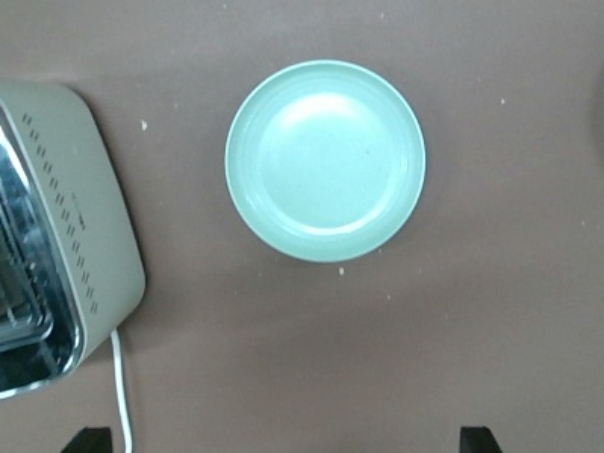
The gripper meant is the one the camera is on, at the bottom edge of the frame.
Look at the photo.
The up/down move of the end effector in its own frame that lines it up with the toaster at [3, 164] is 7.7 centimetres up.
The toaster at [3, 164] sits 35.8 centimetres from the gripper's fingertips.
